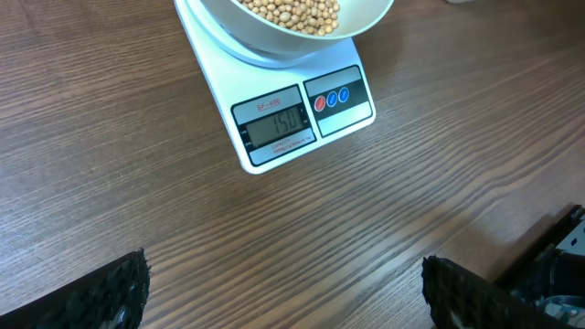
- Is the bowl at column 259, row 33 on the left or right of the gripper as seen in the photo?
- left
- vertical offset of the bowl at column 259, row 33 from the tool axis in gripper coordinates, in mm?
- up by 65mm
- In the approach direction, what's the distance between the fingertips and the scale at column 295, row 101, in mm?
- about 195mm
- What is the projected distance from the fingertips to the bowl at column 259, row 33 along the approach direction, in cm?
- about 13.8cm
